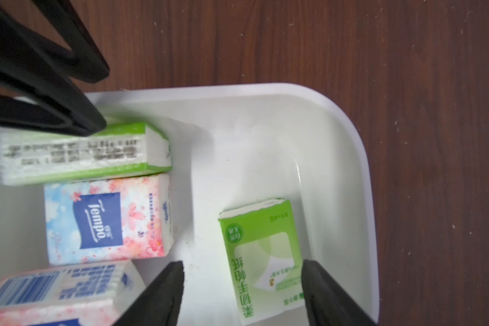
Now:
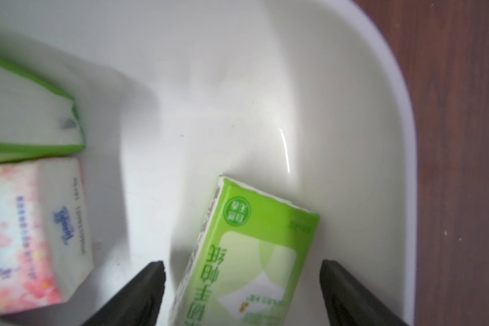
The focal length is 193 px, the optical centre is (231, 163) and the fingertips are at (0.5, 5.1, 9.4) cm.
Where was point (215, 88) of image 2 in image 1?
[248, 131]
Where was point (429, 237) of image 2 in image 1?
[436, 229]
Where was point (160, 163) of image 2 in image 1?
[214, 177]
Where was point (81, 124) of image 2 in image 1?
[171, 154]
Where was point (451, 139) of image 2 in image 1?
[446, 146]
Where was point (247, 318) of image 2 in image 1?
[277, 287]
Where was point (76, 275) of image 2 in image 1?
[168, 242]
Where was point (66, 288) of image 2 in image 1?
[166, 248]
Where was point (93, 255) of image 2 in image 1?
[173, 234]
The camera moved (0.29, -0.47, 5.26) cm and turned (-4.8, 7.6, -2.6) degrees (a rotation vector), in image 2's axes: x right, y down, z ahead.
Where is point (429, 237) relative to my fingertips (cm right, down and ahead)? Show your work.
In image 1: (436, 229)
Lens distortion: small
Without the rotation = (436, 229) rotated by (4.8, -7.6, 2.6) degrees = (382, 212)
Disparity in x = 382 - 429 = -47 px
Pixels from centre = 382 - 231 = 151 px
Depth = (focal length · move right - pixels from centre · move ahead) / disparity = (193 · 0.29 - 151 · 5.26) / (-47) = (55.97 - 794.26) / (-47) = -738.29 / (-47) = 15.7 cm
Right of the camera ≈ 16.2 cm
Down from the camera ≈ 5.6 cm
Offset = (right, down, depth) - fingertips = (16.2, 5.6, 15.7) - (0.5, 5.1, 9.4) = (15.7, 0.5, 6.3) cm
Would the fingertips close on that exact spot? no
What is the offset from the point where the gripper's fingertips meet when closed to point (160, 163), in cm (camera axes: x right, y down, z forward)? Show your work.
In image 1: (214, 177)
Lens distortion: small
Without the rotation = (214, 177) rotated by (4.8, -7.6, 2.6) degrees = (188, 160)
Disparity in x = 188 - 160 = 28 px
Pixels from centre = 188 - 231 = -43 px
Depth = (focal length · move right - pixels from centre · move ahead) / disparity = (193 · 0.29 - (-43) · 5.26) / 28 = (55.97 - (-226.18)) / 28 = 282.15 / 28 = 10.1 cm
Right of the camera = (x - centre x) · depth / focal length = (160 - 231) · 10.1 / 193 = -3.7 cm
Down from the camera = (y - centre y) · depth / focal length = (163 - 163) · 10.1 / 193 = 0.0 cm
Offset = (right, down, depth) - fingertips = (-3.7, 0.0, 10.1) - (0.5, 5.1, 9.4) = (-4.2, -5.1, 0.7) cm
Would the fingertips close on that exact spot? no
